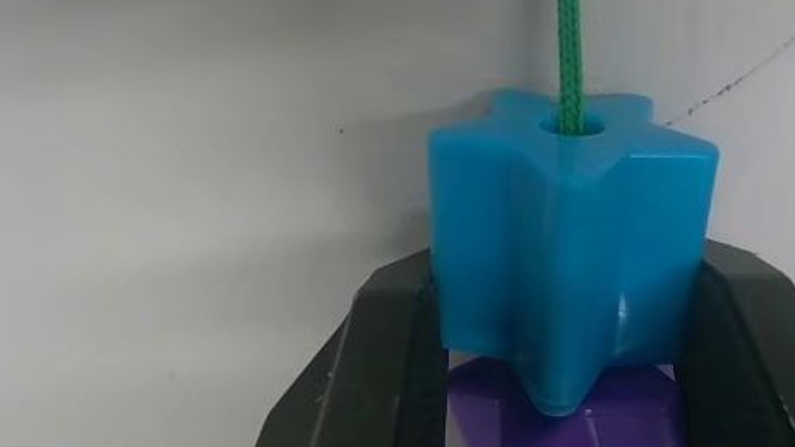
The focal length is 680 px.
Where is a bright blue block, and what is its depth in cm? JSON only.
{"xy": [569, 237], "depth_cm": 7.2}
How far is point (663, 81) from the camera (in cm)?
9.1
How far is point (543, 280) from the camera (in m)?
0.076
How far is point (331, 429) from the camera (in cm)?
6.1
